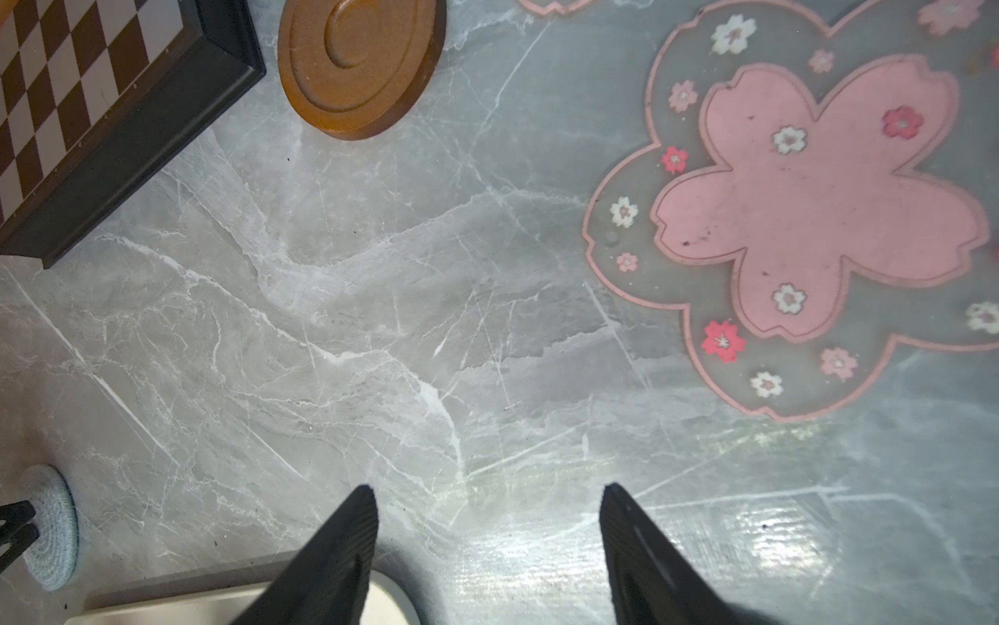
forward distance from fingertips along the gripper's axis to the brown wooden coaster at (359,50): 18.0 centimeters
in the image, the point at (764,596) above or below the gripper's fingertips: Below
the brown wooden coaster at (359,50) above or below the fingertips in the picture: Above
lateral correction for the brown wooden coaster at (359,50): Left
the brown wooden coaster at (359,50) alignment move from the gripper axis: 7.0 centimeters to the left, then 11.8 centimeters up
